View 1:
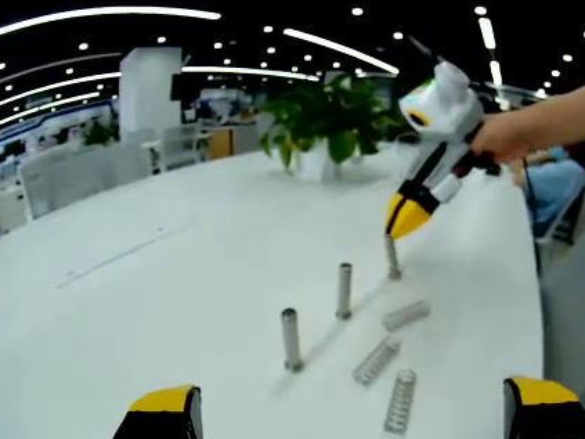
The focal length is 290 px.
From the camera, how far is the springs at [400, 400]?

roughly 7 inches

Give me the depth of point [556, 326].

roughly 9 inches

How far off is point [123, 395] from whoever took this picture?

roughly 7 inches

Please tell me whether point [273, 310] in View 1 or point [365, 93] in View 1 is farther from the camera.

point [365, 93] in View 1

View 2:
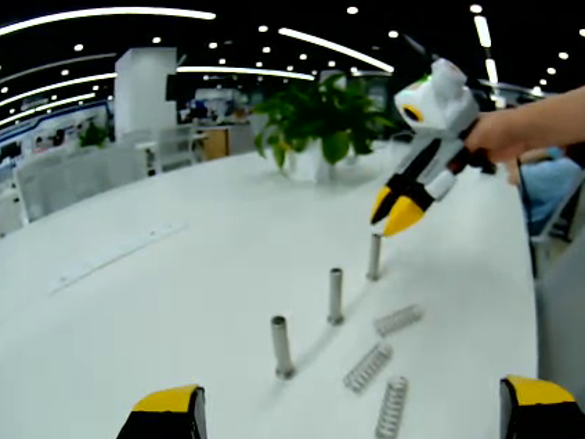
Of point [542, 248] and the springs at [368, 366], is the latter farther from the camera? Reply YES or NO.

NO

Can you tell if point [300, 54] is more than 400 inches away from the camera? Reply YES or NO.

NO

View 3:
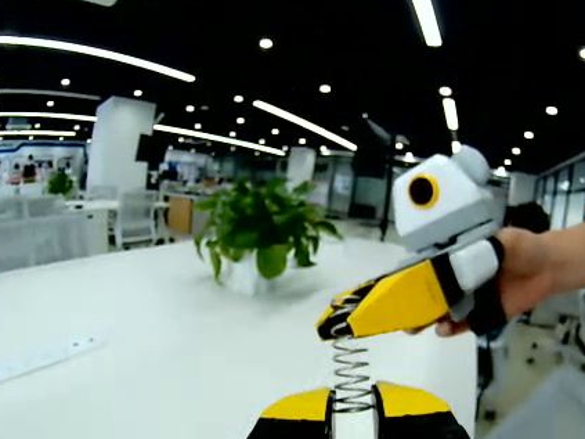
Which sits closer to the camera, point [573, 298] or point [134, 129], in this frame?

point [573, 298]

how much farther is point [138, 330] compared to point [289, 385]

roughly 4 inches

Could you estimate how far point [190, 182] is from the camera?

roughly 241 inches

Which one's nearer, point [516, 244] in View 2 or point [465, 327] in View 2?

point [465, 327] in View 2

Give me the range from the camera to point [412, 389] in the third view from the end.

roughly 7 inches

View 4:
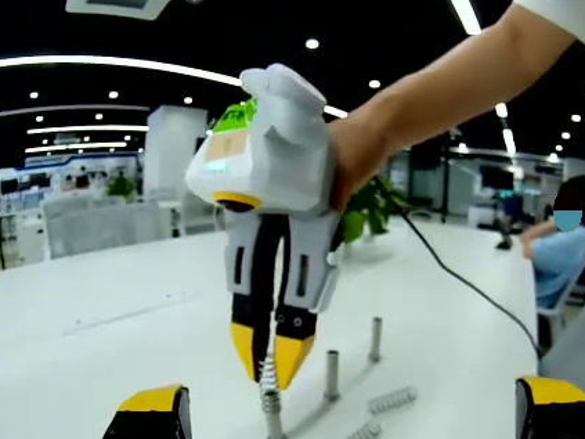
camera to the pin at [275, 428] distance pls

roughly 8 inches

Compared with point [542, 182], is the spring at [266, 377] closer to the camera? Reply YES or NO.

YES

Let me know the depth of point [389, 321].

roughly 17 inches

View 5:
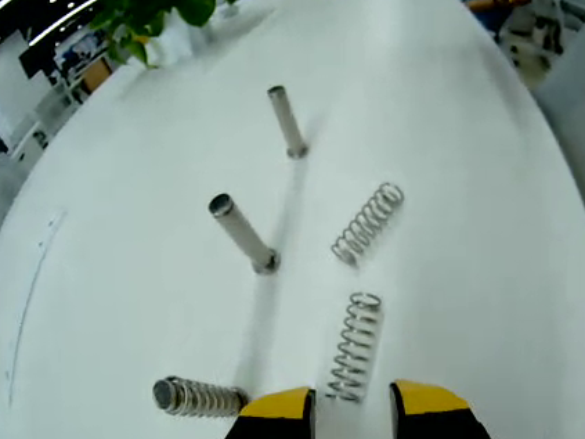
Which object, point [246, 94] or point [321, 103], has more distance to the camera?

point [246, 94]

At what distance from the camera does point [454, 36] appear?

roughly 12 inches

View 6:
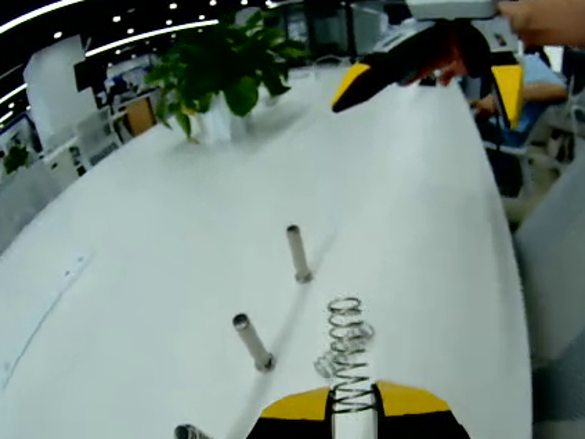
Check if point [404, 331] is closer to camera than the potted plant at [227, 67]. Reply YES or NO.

YES

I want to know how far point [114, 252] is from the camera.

roughly 15 inches

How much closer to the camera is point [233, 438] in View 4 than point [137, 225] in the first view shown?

14 inches

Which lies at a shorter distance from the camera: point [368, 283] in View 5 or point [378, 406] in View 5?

point [378, 406] in View 5

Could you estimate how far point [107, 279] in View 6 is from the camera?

roughly 13 inches

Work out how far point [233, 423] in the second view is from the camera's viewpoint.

roughly 7 inches

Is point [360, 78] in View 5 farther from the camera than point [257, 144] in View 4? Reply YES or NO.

YES

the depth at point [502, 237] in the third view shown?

roughly 7 inches

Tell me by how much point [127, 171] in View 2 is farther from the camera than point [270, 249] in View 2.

roughly 23 inches

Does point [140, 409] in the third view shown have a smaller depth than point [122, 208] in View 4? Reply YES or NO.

YES

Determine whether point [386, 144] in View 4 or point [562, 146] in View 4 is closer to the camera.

point [386, 144] in View 4

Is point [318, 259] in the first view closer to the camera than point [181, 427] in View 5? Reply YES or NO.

NO

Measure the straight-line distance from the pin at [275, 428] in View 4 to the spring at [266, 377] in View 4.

roughly 2 inches

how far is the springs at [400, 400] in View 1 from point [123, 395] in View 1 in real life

roughly 9 inches

